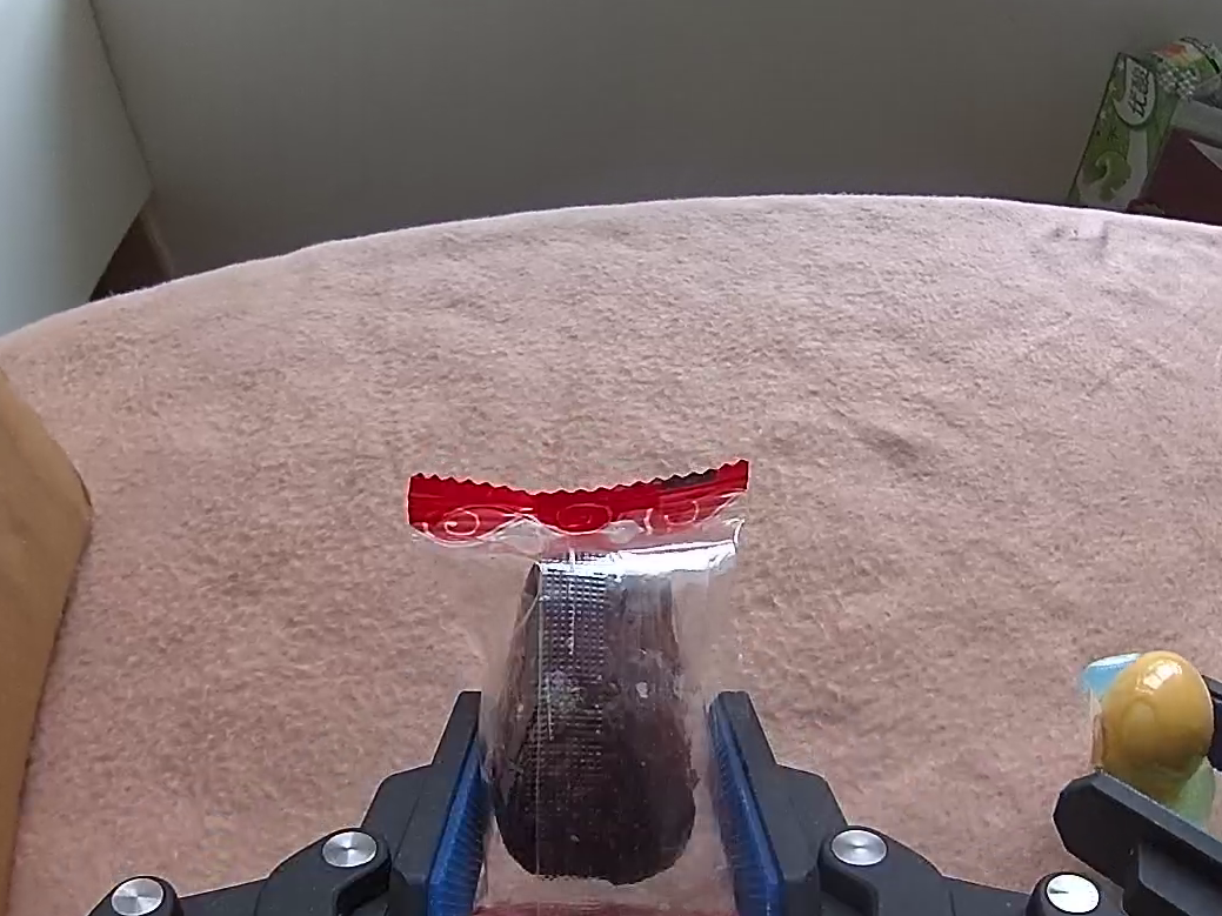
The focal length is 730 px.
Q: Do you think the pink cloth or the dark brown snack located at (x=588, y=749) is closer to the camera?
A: The dark brown snack
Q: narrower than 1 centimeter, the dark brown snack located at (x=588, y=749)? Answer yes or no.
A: No
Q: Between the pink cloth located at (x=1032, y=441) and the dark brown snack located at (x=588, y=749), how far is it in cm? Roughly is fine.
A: ~18 centimeters
